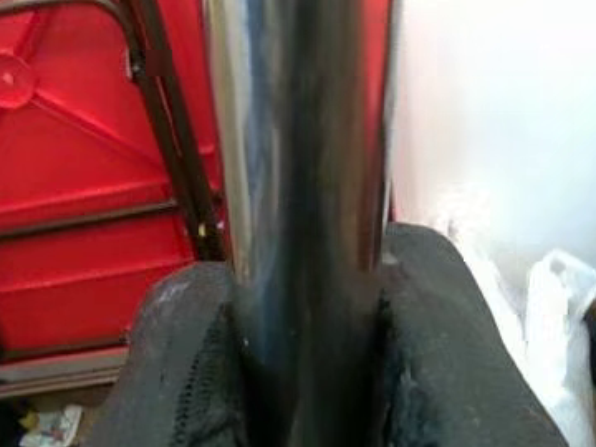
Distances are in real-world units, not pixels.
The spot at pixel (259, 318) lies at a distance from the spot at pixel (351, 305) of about 0.4 in.
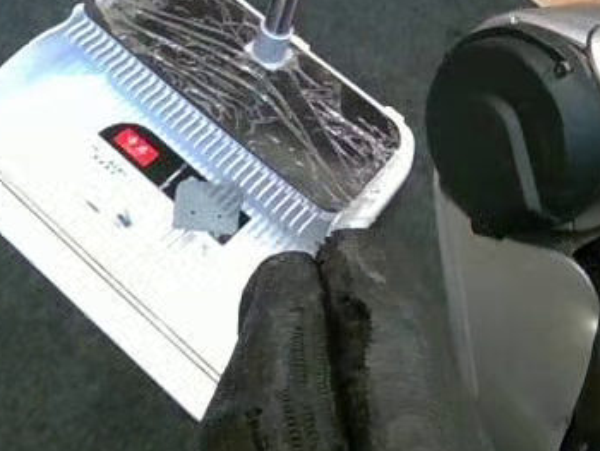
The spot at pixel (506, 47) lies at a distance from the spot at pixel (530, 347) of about 5.2 in.
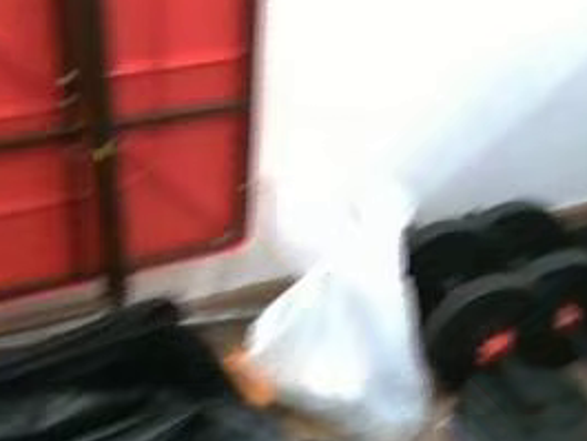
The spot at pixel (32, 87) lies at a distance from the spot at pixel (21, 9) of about 3.6 in.
